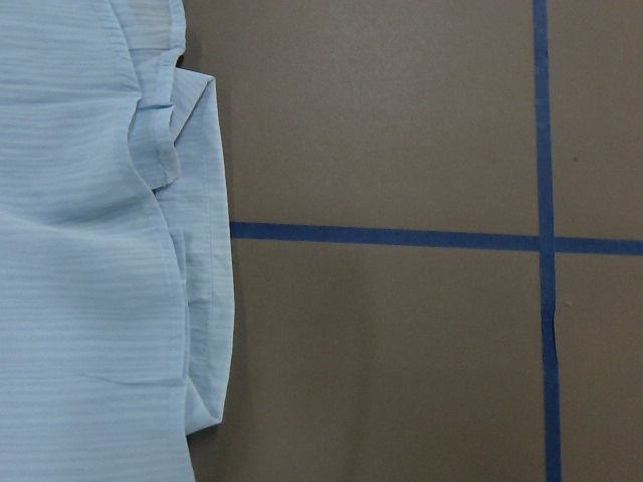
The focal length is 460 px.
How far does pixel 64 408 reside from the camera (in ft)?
0.811

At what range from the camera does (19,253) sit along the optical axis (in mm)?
258

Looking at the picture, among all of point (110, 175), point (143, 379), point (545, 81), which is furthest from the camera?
point (545, 81)

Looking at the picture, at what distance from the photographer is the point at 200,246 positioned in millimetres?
270

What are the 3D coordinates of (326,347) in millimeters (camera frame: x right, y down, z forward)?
(2, 63, 270)

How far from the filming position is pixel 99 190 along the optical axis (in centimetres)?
26.9

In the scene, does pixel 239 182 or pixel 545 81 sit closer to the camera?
pixel 239 182

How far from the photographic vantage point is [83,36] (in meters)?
0.284

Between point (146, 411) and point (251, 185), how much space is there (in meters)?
0.139

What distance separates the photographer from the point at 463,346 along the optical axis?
27.8 centimetres

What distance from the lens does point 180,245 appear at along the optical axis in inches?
10.59

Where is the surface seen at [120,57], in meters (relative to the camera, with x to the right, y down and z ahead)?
(-0.124, -0.111, 0.284)

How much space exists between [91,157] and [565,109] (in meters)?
0.300

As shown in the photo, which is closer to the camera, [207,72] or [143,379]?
[143,379]

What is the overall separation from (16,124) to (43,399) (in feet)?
0.520

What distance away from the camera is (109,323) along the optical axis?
0.256m

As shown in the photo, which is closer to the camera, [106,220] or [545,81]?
[106,220]

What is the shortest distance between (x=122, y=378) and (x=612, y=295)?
29.6cm

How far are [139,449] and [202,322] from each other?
73mm

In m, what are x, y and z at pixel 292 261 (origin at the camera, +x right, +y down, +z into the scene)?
(-0.018, 0.013, 0.276)

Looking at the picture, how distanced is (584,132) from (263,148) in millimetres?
210

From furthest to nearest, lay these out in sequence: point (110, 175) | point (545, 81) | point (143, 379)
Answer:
point (545, 81) > point (110, 175) > point (143, 379)

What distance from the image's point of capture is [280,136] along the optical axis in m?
0.286
